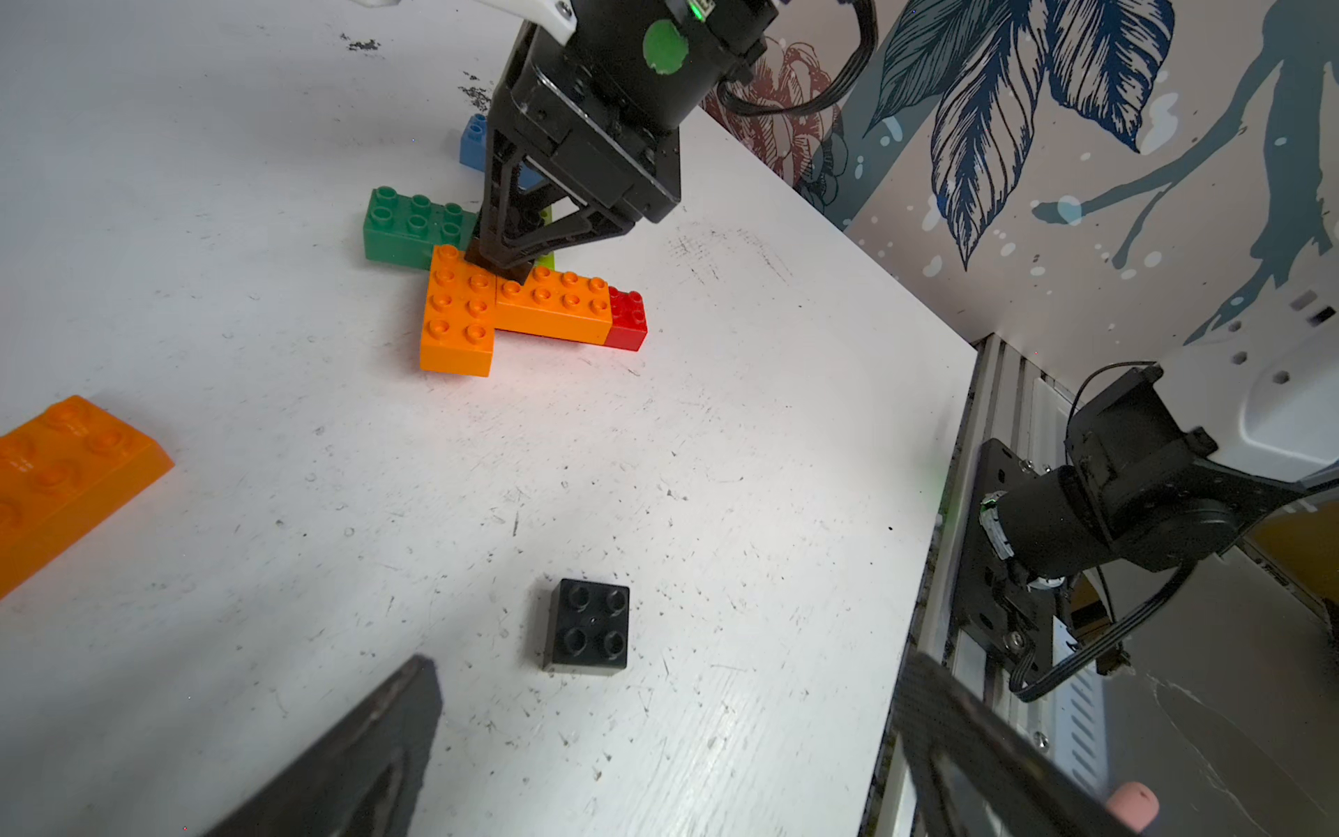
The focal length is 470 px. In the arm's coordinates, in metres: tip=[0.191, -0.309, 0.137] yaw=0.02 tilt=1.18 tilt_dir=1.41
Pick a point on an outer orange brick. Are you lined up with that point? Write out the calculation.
Outer orange brick: at (453, 338)
Going straight down, the gripper lands at: (541, 741)
Error right in the picture ≈ -0.073 m
Error up in the picture ≈ 0.143 m
Picture right, in the arm's axes = (cos(yaw), sin(yaw)) = (cos(0.02), sin(0.02)) = (1.000, 0.020)
Picture up, in the arm's axes = (-sin(yaw), cos(yaw)) = (-0.020, 1.000)
Move = error right × picture right + error up × picture up = -0.073 × (1.000, 0.020) + 0.143 × (-0.020, 1.000) = (-0.076, 0.142) m
New position = tip + move = (0.191, -0.309) + (-0.076, 0.142) = (0.115, -0.167) m
Length of the move = √((-0.076)² + 0.142²) = 0.161 m
Lined up (within 0.02 m)? 0.161 ≥ 0.02, so no
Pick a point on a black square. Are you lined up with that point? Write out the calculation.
Black square: at (588, 612)
Going straight down, the gripper lands at: (541, 741)
Error right in the picture ≈ 0.009 m
Error up in the picture ≈ 0.041 m
Picture right, in the arm's axes = (cos(yaw), sin(yaw)) = (cos(0.02), sin(0.02)) = (1.000, 0.020)
Picture up, in the arm's axes = (-sin(yaw), cos(yaw)) = (-0.020, 1.000)
Move = error right × picture right + error up × picture up = 0.009 × (1.000, 0.020) + 0.041 × (-0.020, 1.000) = (0.008, 0.041) m
New position = tip + move = (0.191, -0.309) + (0.008, 0.041) = (0.199, -0.268) m
Length of the move = √(0.008² + 0.041²) = 0.042 m
Lined up (within 0.02 m)? 0.042 ≥ 0.02, so no
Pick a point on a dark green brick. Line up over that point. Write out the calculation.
Dark green brick: at (406, 224)
Going straight down, the gripper lands at: (541, 741)
Error right in the picture ≈ -0.112 m
Error up in the picture ≈ 0.202 m
Picture right, in the arm's axes = (cos(yaw), sin(yaw)) = (cos(0.02), sin(0.02)) = (1.000, 0.020)
Picture up, in the arm's axes = (-sin(yaw), cos(yaw)) = (-0.020, 1.000)
Move = error right × picture right + error up × picture up = -0.112 × (1.000, 0.020) + 0.202 × (-0.020, 1.000) = (-0.116, 0.200) m
New position = tip + move = (0.191, -0.309) + (-0.116, 0.200) = (0.075, -0.109) m
Length of the move = √((-0.116)² + 0.200²) = 0.231 m
Lined up already (within 0.02 m)? 0.231 ≥ 0.02, so no
